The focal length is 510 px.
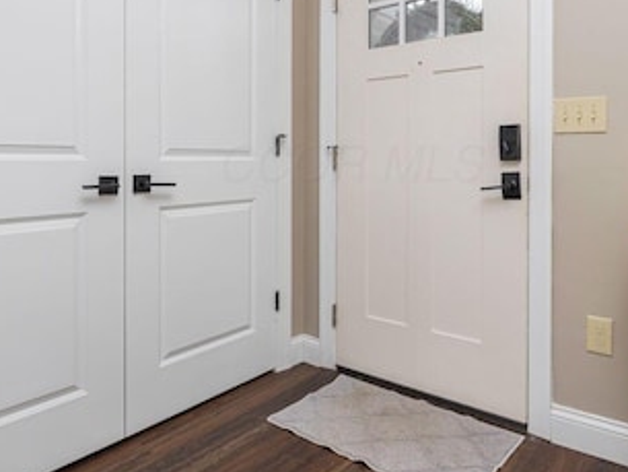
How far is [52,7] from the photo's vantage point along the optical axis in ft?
5.20

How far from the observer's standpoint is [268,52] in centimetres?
227

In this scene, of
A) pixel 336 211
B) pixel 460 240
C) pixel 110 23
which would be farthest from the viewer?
pixel 336 211

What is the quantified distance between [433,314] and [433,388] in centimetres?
31

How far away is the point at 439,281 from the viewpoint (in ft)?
6.95

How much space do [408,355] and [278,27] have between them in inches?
62.5

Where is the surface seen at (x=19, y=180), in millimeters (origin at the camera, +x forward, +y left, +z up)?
(1600, 876, 183)

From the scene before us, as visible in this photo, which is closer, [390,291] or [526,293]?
[526,293]

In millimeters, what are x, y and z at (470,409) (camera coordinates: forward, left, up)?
(2103, -635, -667)

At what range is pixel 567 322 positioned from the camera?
5.90ft

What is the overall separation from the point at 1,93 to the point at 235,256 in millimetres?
1083

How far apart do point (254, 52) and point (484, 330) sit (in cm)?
152

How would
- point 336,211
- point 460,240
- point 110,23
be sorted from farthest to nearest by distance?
point 336,211, point 460,240, point 110,23

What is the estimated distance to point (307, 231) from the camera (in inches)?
101

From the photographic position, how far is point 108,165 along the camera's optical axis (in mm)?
1793

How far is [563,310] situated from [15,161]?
186 centimetres

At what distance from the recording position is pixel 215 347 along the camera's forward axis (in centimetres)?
225

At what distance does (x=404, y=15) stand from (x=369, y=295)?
125 cm

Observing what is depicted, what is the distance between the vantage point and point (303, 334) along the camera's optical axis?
8.66 ft

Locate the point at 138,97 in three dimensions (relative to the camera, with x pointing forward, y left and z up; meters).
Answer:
(1.83, 0.62, 0.51)

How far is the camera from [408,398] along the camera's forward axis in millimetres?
2228

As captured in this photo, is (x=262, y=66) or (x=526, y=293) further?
(x=262, y=66)
